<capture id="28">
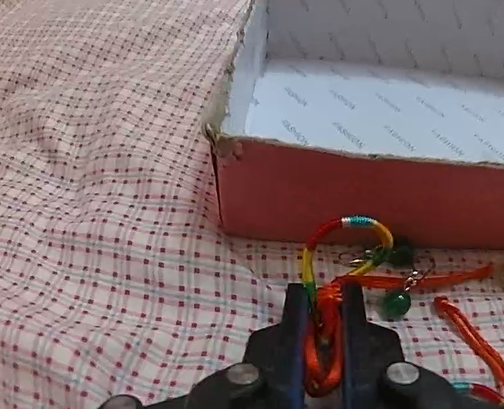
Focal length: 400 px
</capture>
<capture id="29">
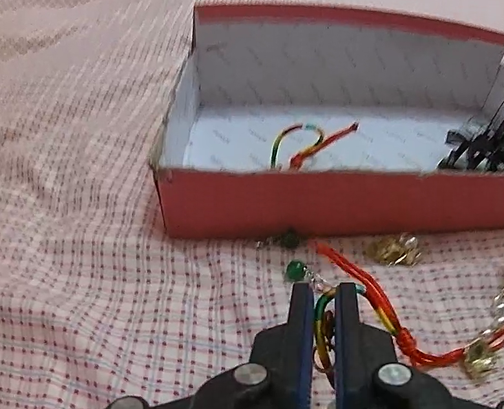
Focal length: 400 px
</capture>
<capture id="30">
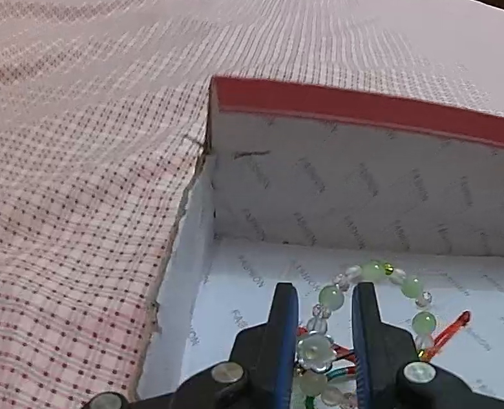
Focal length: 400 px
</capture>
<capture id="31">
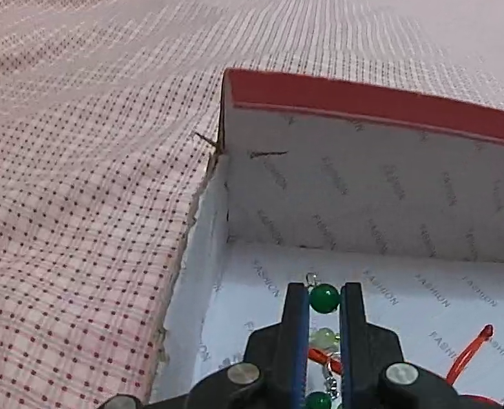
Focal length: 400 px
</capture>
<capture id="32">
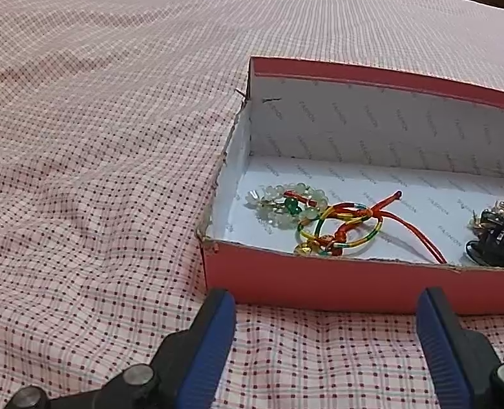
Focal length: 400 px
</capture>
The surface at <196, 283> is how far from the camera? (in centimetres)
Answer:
I'd say 22.0 cm.
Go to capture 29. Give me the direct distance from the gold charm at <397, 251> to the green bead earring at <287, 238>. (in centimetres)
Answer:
That's roughly 5.8 cm.
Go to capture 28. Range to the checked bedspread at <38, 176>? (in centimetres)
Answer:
Close to 17.2 cm.
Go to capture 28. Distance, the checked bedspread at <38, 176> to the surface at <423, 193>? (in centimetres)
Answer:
Around 16.7 cm.
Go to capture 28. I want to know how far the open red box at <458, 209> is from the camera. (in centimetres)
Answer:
Somewhere near 12.2 cm.
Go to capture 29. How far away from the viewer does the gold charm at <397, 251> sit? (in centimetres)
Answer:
The camera is 19.6 cm from the gold charm at <397, 251>.
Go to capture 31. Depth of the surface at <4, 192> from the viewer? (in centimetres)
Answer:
That's 18.7 cm.
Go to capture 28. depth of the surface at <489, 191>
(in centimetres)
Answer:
Roughly 11.4 cm from the viewpoint.
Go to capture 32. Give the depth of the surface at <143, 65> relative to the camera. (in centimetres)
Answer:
The camera is 46.8 cm from the surface at <143, 65>.
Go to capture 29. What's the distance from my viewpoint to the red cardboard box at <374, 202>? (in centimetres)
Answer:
That's 19.1 cm.
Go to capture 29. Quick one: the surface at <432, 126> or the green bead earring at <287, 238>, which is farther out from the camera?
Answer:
The surface at <432, 126> lies farther out.
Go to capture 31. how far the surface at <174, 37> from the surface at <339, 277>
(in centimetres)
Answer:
Straight line: 29.2 cm.
